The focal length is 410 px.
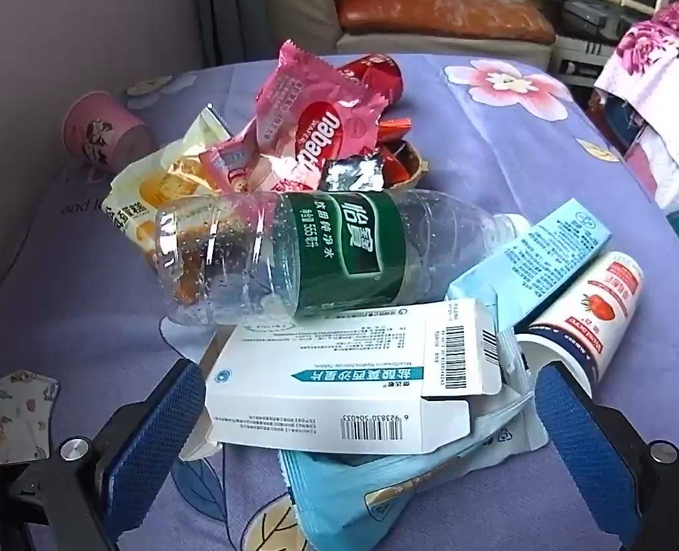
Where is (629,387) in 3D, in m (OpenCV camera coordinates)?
(0.180, 0.074, 0.203)

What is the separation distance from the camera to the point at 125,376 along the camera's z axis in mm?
223

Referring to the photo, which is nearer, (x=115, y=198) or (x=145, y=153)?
(x=115, y=198)

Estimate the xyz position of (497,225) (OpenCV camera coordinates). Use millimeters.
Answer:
(99, -31, 242)

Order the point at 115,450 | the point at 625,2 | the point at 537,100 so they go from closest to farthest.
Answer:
1. the point at 115,450
2. the point at 537,100
3. the point at 625,2

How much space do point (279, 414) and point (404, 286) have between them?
0.294 ft

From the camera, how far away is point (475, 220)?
0.751ft

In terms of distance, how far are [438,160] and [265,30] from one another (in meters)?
0.810

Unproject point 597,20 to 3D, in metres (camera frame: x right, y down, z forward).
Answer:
(1.039, -1.033, 1.174)

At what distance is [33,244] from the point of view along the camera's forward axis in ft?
0.964

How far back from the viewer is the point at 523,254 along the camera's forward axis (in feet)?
0.705

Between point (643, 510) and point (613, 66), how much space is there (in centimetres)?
91.8

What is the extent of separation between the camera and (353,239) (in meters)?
0.191

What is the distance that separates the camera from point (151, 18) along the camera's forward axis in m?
0.644

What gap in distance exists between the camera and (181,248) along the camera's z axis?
0.173 m

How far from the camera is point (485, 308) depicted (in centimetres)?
19.1

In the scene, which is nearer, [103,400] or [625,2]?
[103,400]

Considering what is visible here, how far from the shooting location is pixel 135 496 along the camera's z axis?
6.9 centimetres

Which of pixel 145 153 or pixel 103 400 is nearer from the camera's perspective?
pixel 103 400

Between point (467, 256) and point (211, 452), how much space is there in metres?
0.167

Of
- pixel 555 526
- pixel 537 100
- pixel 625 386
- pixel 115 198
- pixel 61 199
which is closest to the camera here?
pixel 555 526

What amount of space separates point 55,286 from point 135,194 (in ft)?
0.359

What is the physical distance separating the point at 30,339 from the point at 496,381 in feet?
0.996
